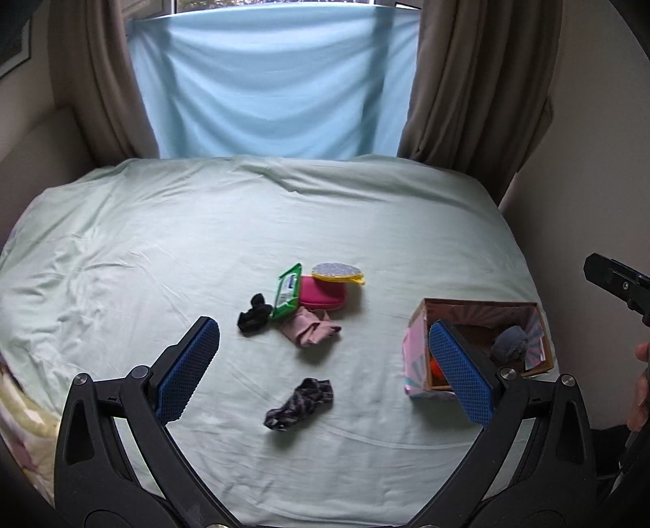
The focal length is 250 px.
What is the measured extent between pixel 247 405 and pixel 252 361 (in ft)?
0.291

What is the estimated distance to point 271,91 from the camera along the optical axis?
82.3cm

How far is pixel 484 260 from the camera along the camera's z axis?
597 mm

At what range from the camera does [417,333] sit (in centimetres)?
39.9

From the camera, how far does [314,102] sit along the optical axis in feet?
2.859

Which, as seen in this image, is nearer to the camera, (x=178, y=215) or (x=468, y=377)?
(x=468, y=377)

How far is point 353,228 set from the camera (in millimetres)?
648

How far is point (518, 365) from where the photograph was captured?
0.387 meters

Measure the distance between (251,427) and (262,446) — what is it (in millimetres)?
41

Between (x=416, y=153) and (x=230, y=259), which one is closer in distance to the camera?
(x=230, y=259)

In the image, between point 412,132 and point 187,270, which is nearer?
point 187,270

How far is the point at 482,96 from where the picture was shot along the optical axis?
611 millimetres

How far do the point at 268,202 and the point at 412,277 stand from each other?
17.30 inches

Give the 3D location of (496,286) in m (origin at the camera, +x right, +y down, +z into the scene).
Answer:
(0.471, 0.090, 0.543)

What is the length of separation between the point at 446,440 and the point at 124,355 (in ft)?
2.240

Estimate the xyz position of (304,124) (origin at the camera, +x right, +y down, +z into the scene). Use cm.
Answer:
(-7.4, -54.4, 94.4)

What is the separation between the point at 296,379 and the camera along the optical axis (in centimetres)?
41.2

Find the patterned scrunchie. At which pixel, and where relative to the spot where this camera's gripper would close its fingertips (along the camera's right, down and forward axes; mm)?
[300, 403], offset (-35, 212, 223)
